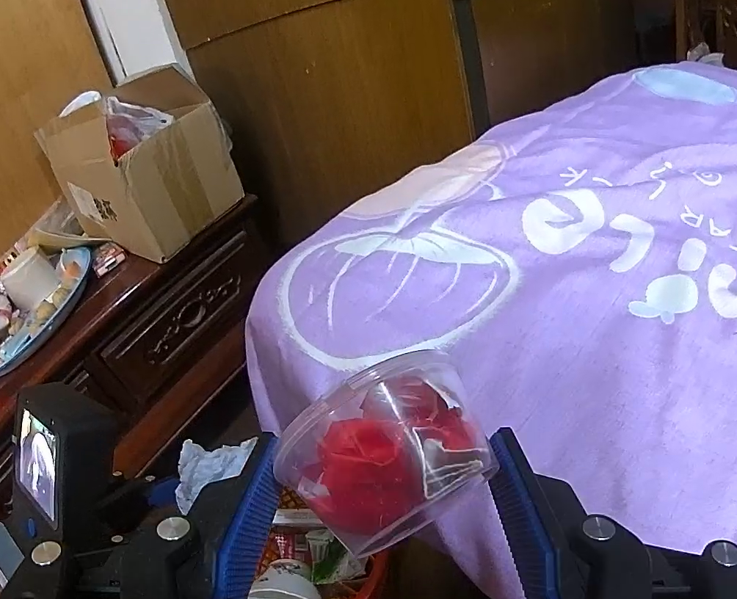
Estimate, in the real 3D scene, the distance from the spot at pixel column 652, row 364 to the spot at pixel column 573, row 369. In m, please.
roughly 0.04 metres

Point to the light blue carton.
I can't see the light blue carton here.

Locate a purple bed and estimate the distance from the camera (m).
column 717, row 312, 0.19 metres

